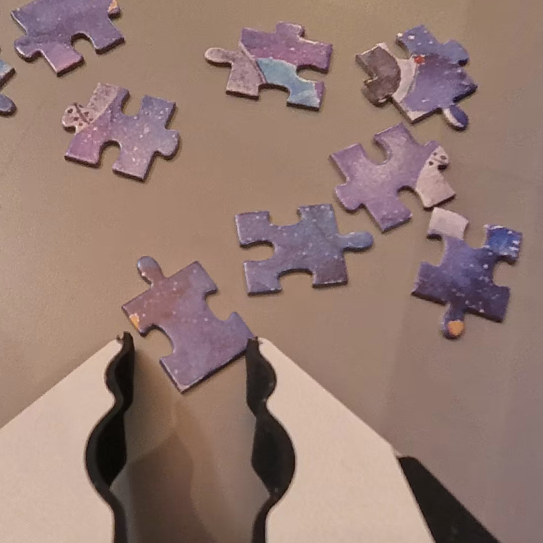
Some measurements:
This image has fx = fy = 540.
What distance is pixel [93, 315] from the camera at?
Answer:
about 15.8 cm
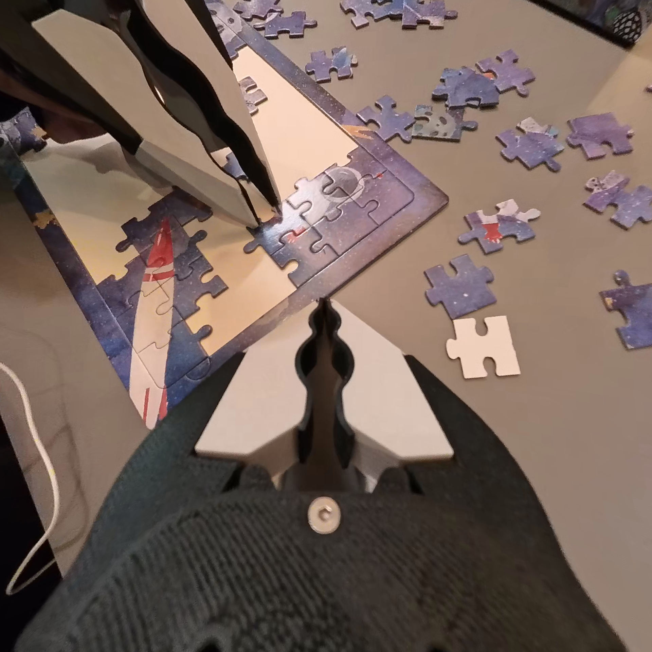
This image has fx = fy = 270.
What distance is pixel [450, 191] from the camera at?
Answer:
about 16.8 cm
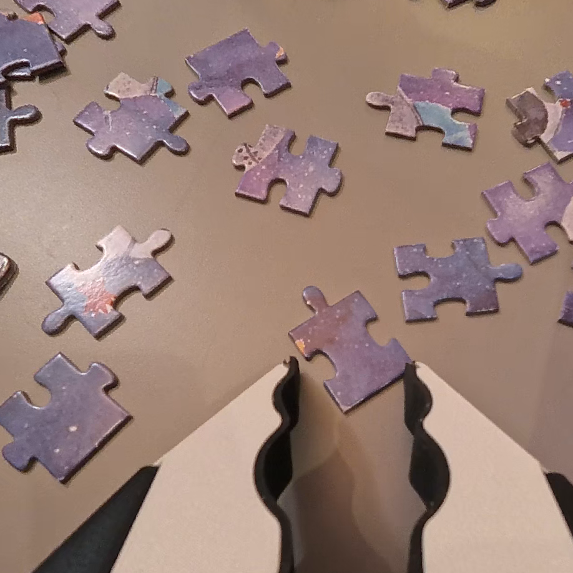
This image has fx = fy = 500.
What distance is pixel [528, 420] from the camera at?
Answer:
about 14.2 cm
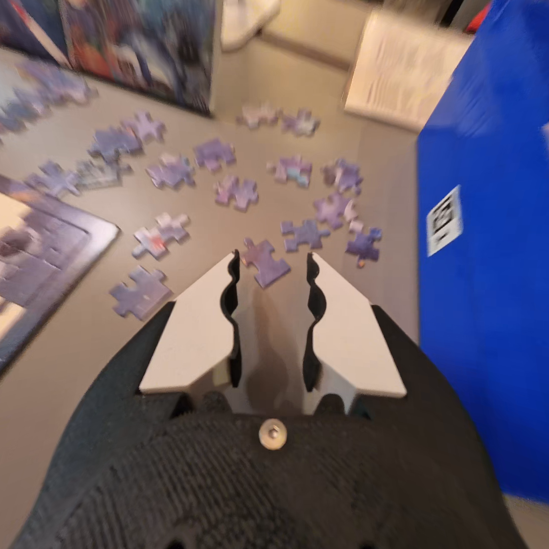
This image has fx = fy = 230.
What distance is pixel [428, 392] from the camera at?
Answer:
about 6.2 cm
